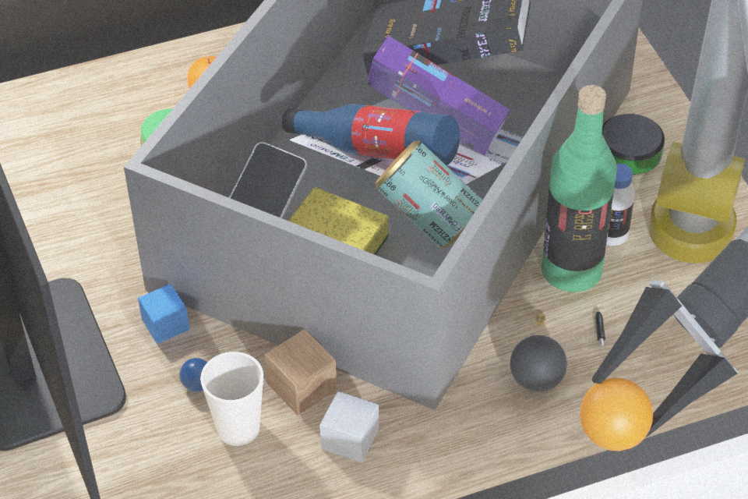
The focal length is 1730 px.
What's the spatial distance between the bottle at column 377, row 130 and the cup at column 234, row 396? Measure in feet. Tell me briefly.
About 1.2 feet apart.
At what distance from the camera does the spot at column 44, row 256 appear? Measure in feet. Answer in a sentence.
It's roughly 7.1 feet from the lens.
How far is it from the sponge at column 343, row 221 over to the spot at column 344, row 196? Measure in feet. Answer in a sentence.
The distance is about 0.3 feet.
